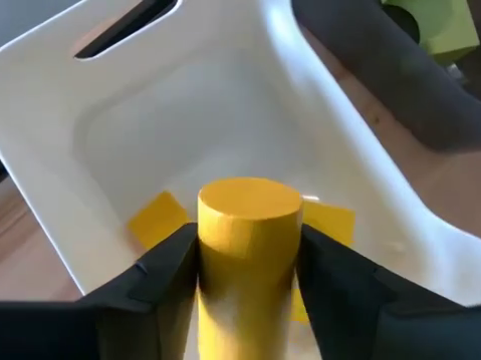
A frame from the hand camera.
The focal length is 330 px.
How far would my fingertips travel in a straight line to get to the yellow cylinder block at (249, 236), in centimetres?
about 2.9 centimetres
